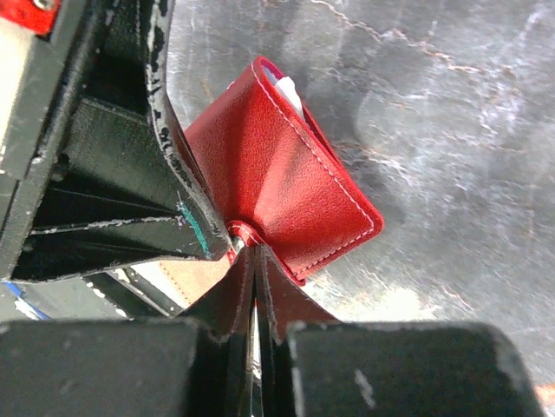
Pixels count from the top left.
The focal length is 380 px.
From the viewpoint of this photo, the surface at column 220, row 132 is 5 in away.
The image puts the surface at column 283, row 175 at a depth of 5 in.
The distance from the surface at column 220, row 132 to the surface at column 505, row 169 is 4 in.
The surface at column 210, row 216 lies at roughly 5 in from the camera.
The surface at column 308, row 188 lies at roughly 5 in from the camera.
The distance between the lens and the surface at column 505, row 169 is 5 in.
